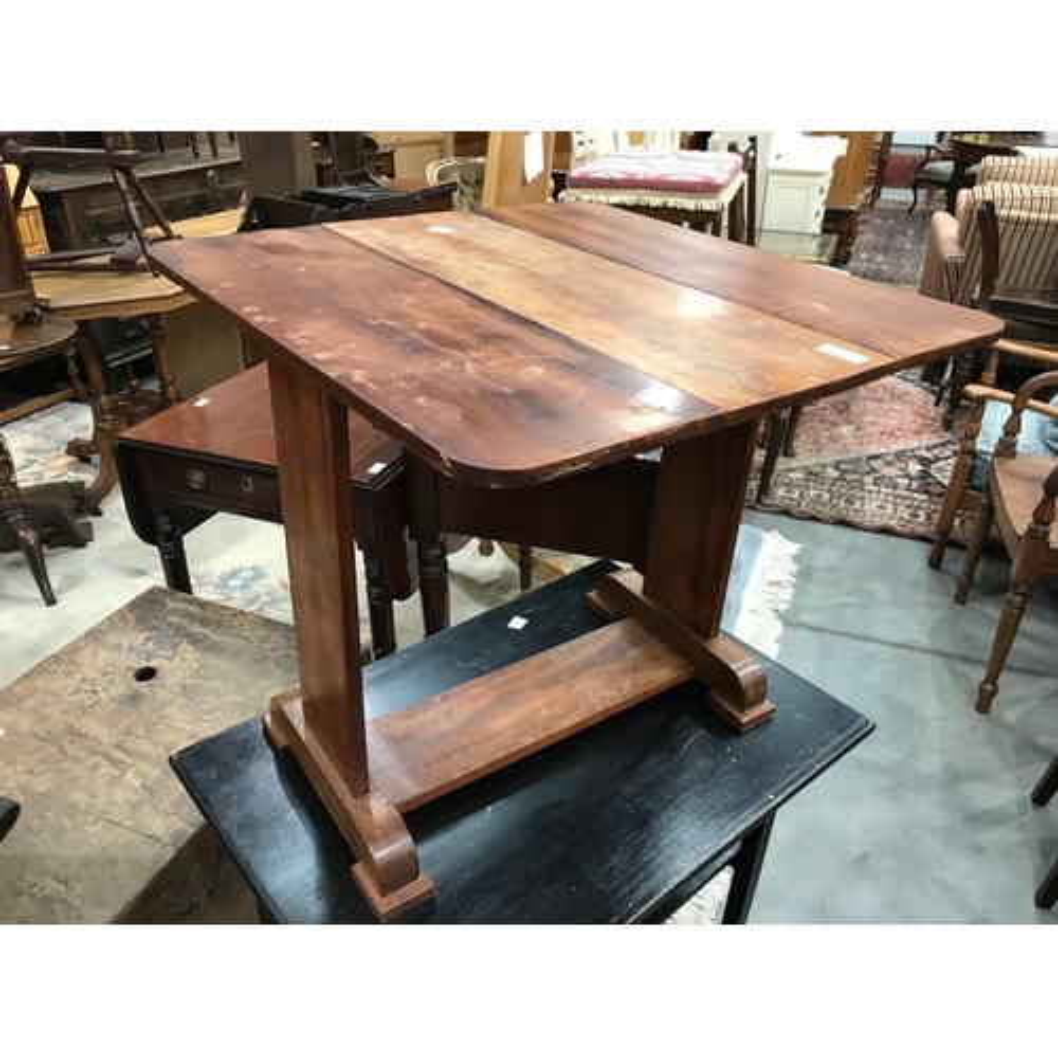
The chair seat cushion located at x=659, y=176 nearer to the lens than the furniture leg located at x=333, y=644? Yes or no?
No.
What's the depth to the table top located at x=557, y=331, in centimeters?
127.4 centimeters.
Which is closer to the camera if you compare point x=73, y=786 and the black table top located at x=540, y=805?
The black table top located at x=540, y=805.
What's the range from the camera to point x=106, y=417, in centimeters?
359.1 centimeters.
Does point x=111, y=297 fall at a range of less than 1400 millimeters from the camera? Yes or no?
No.
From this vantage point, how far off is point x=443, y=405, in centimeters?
110.7 centimeters.
